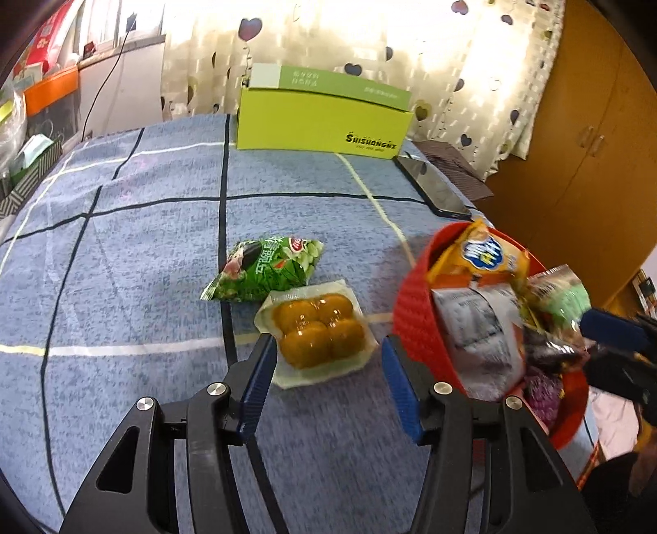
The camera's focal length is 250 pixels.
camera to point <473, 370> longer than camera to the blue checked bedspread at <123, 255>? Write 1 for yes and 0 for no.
0
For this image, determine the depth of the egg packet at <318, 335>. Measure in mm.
About 147 millimeters.
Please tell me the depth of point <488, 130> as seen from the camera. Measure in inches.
About 25.6 inches.
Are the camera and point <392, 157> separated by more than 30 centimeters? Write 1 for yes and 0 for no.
1
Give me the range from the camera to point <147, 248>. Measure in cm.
About 17.5 centimeters.
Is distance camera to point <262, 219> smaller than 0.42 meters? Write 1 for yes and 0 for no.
1
